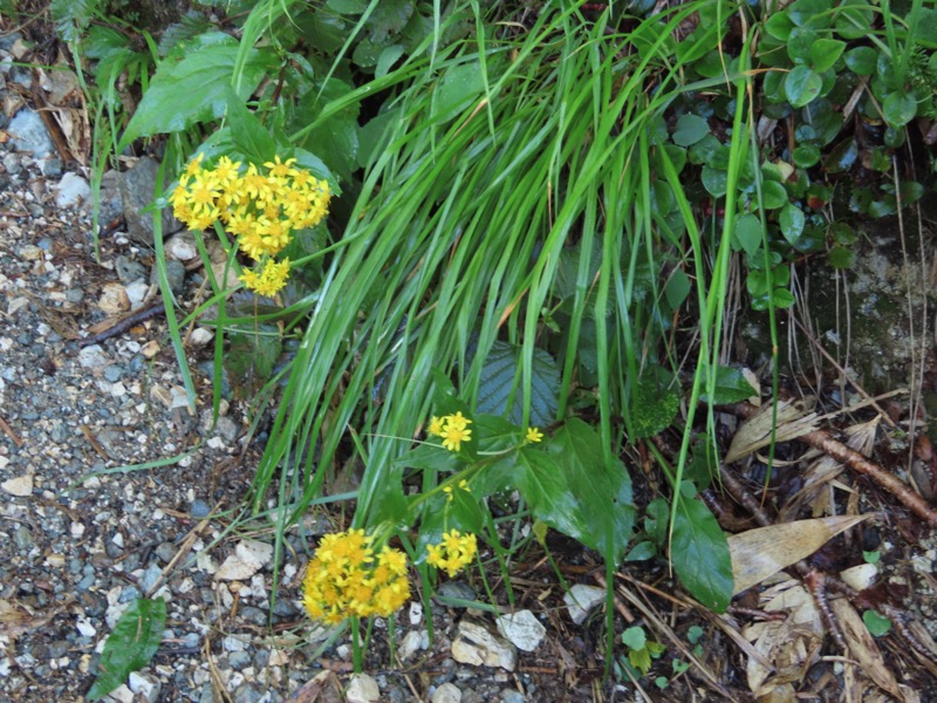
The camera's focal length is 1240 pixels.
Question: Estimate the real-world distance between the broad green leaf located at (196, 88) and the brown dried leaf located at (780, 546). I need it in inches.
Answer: 20.2 inches

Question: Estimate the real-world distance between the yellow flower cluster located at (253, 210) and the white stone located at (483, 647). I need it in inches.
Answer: 12.9 inches

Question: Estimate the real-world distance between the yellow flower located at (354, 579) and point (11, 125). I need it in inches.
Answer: 19.7 inches

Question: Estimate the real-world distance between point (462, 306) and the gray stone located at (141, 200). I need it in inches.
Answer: 10.9 inches

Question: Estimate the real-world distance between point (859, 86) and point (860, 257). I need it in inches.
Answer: 4.9 inches

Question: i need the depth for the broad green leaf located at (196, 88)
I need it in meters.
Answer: 0.840 meters

